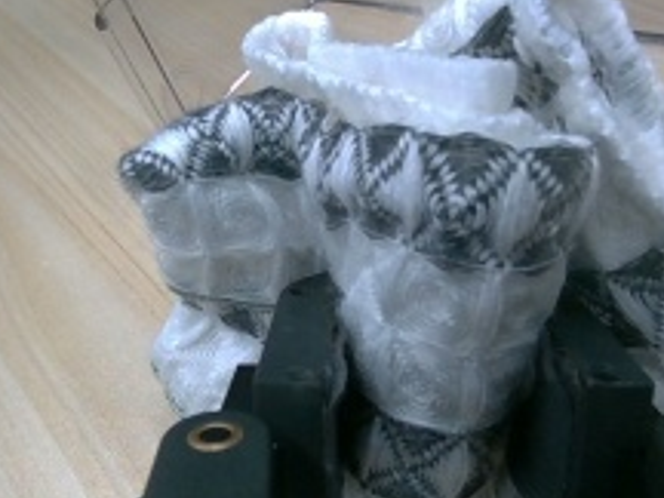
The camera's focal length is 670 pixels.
Q: Camera distance of the bunched cloth at x=481, y=225?
A: About 6.4 centimetres.
